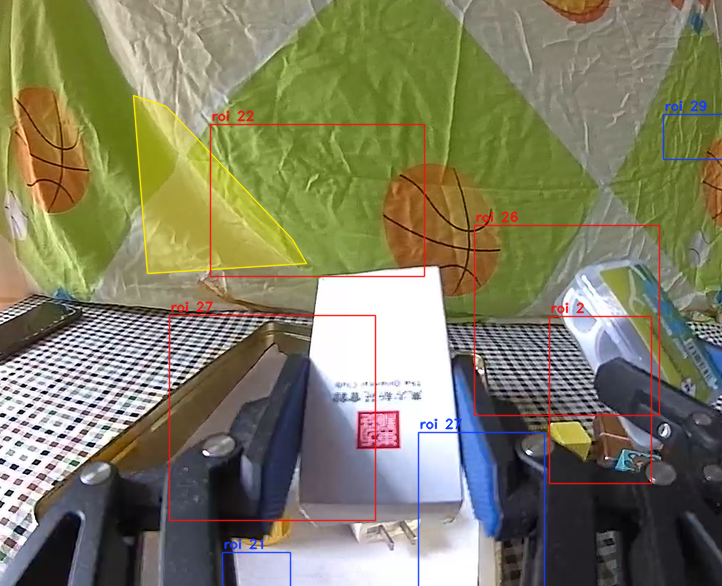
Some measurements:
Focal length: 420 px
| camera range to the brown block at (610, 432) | 28.3 cm. |
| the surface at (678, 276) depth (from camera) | 56.3 cm. |
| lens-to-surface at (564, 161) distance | 49.0 cm. |
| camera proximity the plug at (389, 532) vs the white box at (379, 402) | The white box. |
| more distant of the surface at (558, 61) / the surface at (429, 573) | The surface at (558, 61). |
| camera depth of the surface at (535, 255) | 52.1 cm. |
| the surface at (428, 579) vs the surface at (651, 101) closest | The surface at (428, 579). |
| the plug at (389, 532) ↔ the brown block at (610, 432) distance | 20.2 cm. |
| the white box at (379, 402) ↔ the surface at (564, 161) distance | 50.6 cm. |
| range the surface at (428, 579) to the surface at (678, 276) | 65.6 cm. |
